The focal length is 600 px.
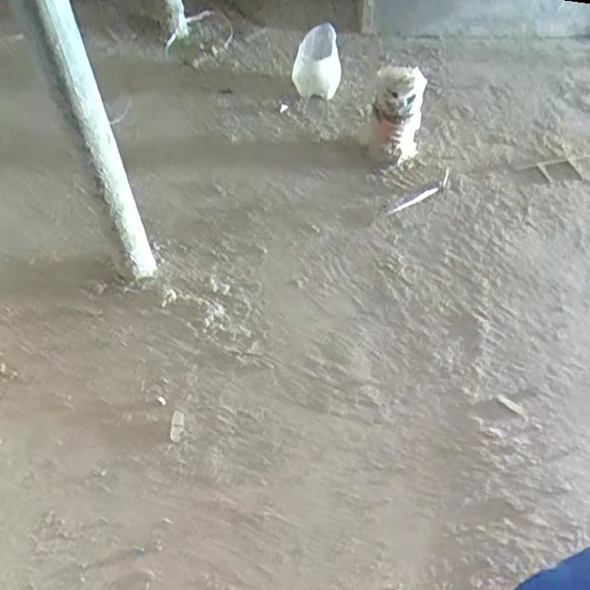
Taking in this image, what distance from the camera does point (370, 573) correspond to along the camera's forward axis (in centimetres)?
56.1

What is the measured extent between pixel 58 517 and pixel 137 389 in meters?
0.15

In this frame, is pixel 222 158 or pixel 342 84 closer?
pixel 222 158

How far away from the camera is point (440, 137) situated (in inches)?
36.55

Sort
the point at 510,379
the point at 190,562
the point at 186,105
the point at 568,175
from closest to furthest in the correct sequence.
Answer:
the point at 190,562, the point at 510,379, the point at 568,175, the point at 186,105

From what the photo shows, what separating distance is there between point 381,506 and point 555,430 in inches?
8.20

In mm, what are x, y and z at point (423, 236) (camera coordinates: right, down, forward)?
(174, -79, 815)

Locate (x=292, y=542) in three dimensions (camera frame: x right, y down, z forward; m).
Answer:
(-0.003, 0.237, 0.579)

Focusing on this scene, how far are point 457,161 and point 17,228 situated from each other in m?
0.65

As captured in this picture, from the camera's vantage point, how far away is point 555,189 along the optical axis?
87.5 cm

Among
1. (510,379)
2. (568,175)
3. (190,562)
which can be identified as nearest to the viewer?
(190,562)

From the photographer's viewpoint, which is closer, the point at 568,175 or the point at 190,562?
the point at 190,562

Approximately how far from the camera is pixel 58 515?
1.945 ft

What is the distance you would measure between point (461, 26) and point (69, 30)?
0.76 m

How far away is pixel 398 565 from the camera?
1.858ft

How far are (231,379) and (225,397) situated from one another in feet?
0.08

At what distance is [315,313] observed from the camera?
0.75 metres

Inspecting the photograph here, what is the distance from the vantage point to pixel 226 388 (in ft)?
2.24

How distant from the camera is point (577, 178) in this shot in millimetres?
885

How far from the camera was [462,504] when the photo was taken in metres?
0.60

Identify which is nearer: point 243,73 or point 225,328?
point 225,328

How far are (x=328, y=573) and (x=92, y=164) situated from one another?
46.9 cm

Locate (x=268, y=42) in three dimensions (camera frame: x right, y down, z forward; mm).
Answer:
(-49, -471, 1127)
